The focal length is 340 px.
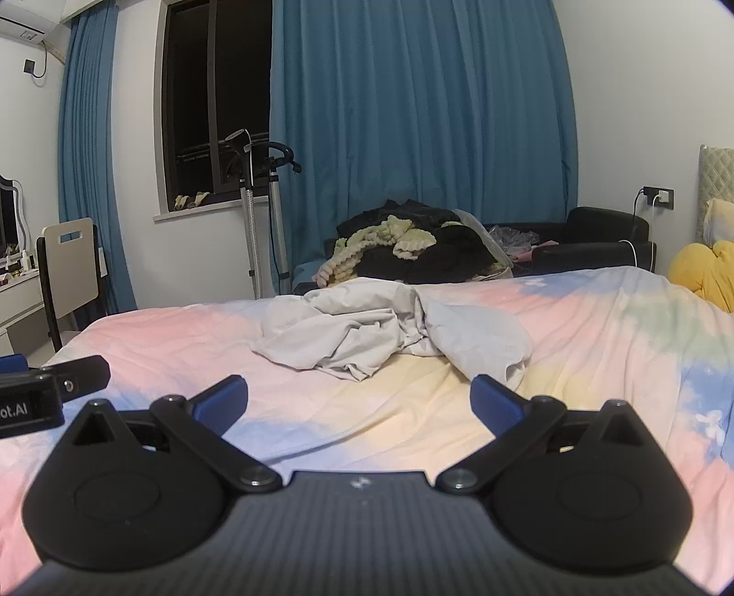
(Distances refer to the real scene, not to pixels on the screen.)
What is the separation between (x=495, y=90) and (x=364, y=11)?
803 mm

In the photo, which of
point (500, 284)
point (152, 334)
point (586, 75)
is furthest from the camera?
point (586, 75)

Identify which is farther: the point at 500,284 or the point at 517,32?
the point at 517,32

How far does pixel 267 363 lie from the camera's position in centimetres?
48.0

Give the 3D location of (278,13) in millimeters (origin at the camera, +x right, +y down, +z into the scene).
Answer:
(-414, -1435, 1251)

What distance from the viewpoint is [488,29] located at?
52.72 inches

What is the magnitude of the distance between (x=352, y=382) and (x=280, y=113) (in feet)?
4.64

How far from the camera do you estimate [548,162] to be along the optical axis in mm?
1612

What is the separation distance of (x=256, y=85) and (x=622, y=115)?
1.90 metres

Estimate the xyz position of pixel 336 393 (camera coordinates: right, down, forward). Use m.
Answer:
(-0.028, 0.118, 0.407)

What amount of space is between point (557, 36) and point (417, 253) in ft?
5.48

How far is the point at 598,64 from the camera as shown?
1128 millimetres

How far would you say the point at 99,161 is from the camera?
1.38 metres

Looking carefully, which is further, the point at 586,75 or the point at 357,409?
the point at 586,75

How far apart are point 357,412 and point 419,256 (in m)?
0.95

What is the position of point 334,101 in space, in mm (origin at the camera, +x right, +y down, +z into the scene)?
(-122, -948, 1469)

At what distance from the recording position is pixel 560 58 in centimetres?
136.9

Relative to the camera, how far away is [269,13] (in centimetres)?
138.5

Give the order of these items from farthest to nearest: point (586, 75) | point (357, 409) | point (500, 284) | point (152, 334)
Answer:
point (586, 75) > point (500, 284) > point (152, 334) > point (357, 409)

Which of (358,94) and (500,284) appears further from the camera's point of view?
(358,94)

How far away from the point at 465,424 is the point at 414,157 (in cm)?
150.3

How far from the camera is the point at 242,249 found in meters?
1.69

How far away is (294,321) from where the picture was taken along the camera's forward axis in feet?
1.66
